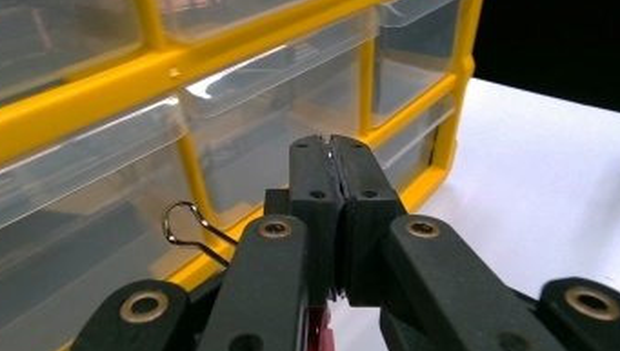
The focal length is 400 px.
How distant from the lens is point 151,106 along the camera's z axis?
0.420 ft

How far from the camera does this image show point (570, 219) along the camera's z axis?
1.168 feet

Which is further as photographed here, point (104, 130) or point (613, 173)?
point (613, 173)

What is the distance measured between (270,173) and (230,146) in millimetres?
35

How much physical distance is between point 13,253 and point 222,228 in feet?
0.28

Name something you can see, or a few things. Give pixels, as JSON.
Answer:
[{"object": "clear drawers", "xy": [279, 122]}]

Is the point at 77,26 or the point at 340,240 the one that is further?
the point at 77,26

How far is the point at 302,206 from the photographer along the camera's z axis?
85 millimetres

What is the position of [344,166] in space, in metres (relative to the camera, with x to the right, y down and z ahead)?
(0.009, -0.002, 0.101)

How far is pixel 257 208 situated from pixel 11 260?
0.11 m

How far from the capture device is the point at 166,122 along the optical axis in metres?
0.13

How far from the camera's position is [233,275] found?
64 mm

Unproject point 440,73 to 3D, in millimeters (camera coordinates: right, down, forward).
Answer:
(101, -79, 306)

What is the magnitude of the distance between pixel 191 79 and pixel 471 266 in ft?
0.36

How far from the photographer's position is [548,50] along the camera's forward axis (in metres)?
1.04

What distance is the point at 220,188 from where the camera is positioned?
0.18m

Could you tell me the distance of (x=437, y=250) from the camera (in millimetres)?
71

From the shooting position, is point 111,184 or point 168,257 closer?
point 111,184
